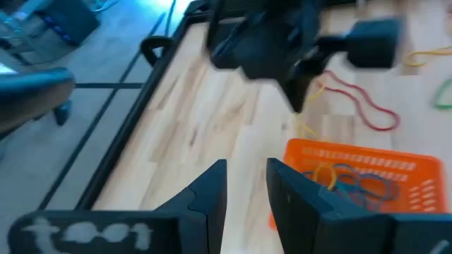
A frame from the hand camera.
How far does the hand have to reach forward to get level with the basket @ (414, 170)?

0.121 m in the pointing direction.

The basket on the left side of the tool?

no

Looking at this wrist-camera photo, should the end effector go up or down to be pointed right at the basket?

It's down.

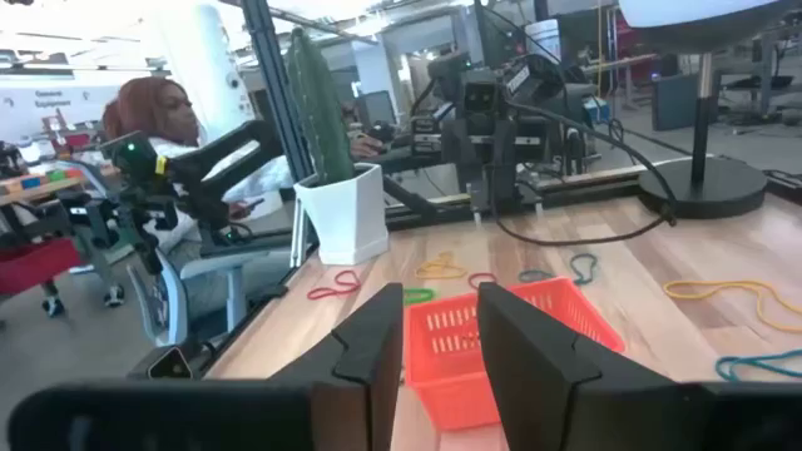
How far does the hand have to reach forward to get level with the small red perforated plastic basket @ (446, 333)?

0.229 m in the pointing direction.

The small red perforated plastic basket @ (446, 333) on the left side of the tool?

no

Looking at this wrist-camera photo, should the end effector go up or down to be pointed right at the small red perforated plastic basket @ (446, 333)?

It's down.

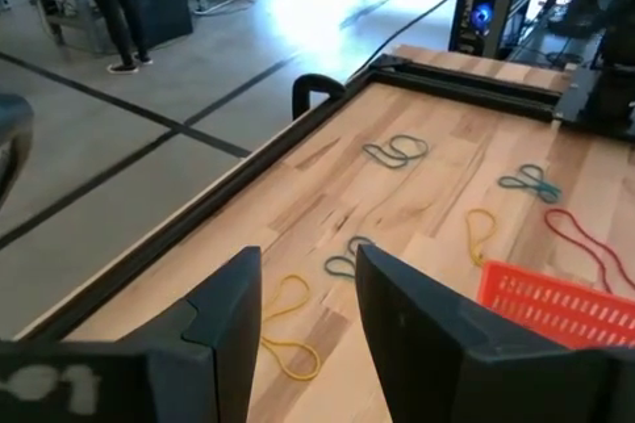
How far does the hand have to reach forward to get level with the small red perforated plastic basket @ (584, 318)?

0.212 m in the pointing direction.

The small red perforated plastic basket on the left side of the tool?

no

Looking at this wrist-camera photo, should the end effector go up or down to be pointed right at the small red perforated plastic basket?

It's down.

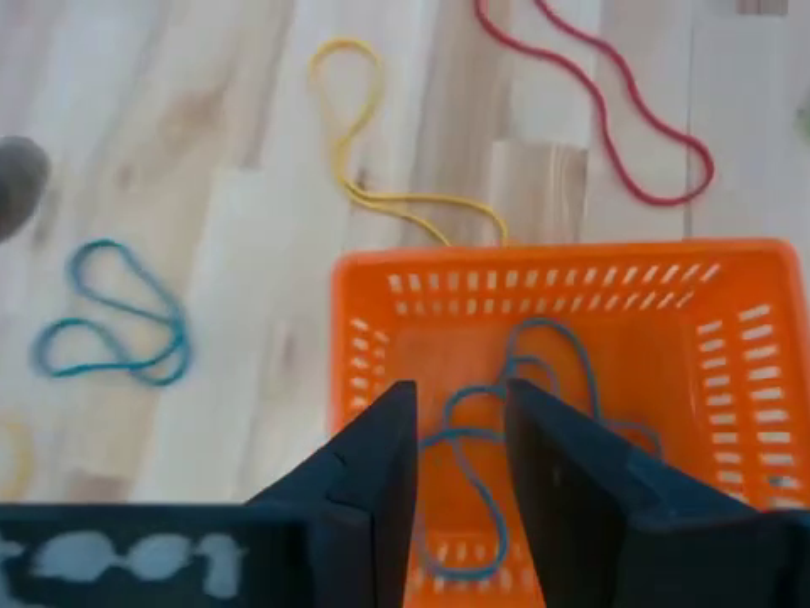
How far does the hand have to reach forward to get level with the basket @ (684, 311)?

0.114 m in the pointing direction.

The basket on the left side of the tool?

no

